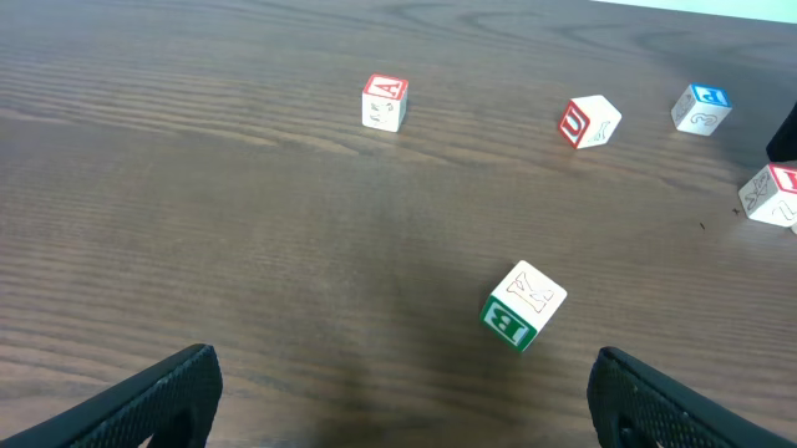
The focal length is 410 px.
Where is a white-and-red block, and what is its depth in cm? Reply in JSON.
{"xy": [590, 118], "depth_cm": 31.0}
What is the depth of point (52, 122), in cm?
30.3
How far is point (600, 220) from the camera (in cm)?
28.5
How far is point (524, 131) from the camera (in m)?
0.34
